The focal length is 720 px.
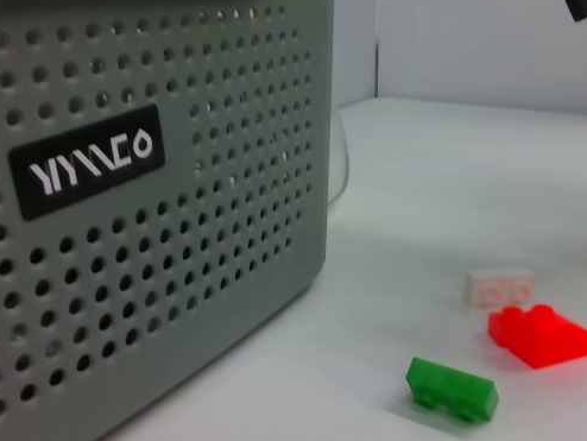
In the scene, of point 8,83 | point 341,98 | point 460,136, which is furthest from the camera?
point 341,98

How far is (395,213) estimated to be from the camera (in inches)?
19.14

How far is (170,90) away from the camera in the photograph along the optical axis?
0.248 metres

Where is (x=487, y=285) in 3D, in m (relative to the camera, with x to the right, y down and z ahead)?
(0.094, 0.032, 0.352)

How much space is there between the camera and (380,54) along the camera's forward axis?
87.1 cm

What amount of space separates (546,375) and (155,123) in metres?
0.186

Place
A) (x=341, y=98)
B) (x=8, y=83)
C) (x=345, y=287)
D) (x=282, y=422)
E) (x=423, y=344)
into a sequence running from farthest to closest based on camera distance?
(x=341, y=98), (x=345, y=287), (x=423, y=344), (x=282, y=422), (x=8, y=83)

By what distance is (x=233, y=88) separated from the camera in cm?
27.8

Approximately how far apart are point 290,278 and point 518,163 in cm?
32.3

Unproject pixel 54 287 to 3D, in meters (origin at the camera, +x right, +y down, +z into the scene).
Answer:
(-0.073, 0.020, 0.222)

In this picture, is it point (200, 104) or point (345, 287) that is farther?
point (345, 287)

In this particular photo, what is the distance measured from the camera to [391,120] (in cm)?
76.0

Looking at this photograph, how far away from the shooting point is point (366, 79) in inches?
34.23

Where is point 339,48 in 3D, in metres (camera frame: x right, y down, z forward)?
(0.051, -0.193, 0.809)

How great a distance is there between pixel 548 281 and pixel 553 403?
0.379 ft

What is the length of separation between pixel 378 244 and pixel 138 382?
210 mm

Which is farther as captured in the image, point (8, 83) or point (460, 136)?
point (460, 136)

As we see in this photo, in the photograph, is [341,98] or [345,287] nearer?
[345,287]

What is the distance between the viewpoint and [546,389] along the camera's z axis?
0.289m

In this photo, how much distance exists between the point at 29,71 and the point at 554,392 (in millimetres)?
223

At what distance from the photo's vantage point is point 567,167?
1.903 feet

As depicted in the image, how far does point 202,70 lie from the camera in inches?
10.24

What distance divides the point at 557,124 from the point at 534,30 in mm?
122
